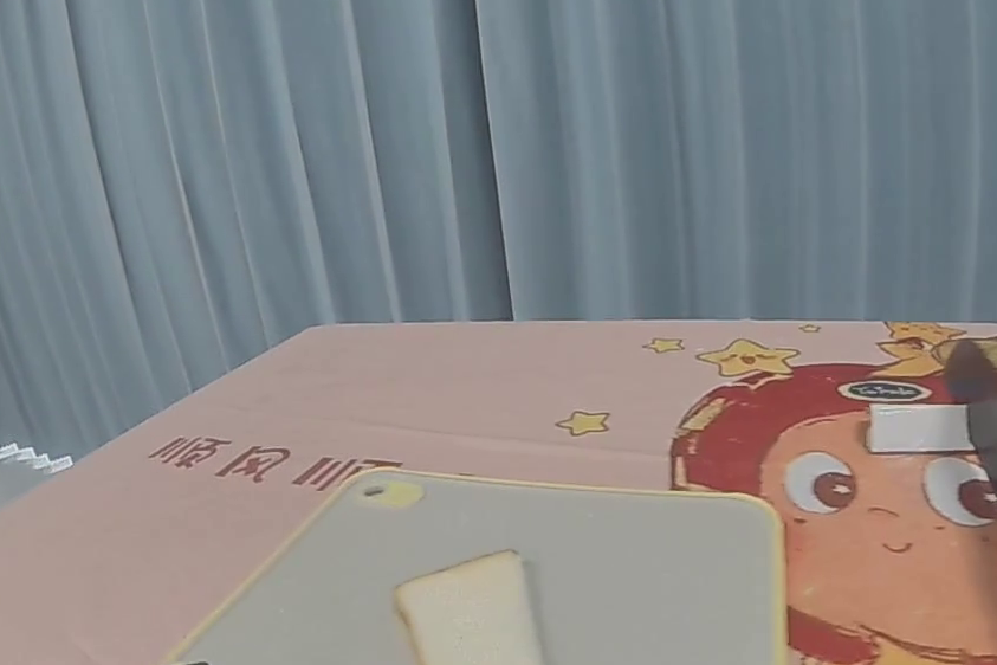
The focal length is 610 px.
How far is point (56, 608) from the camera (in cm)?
28.9
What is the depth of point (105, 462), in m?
0.468
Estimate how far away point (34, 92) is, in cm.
149.2
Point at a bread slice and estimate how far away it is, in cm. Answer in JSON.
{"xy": [474, 633], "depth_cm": 24.2}
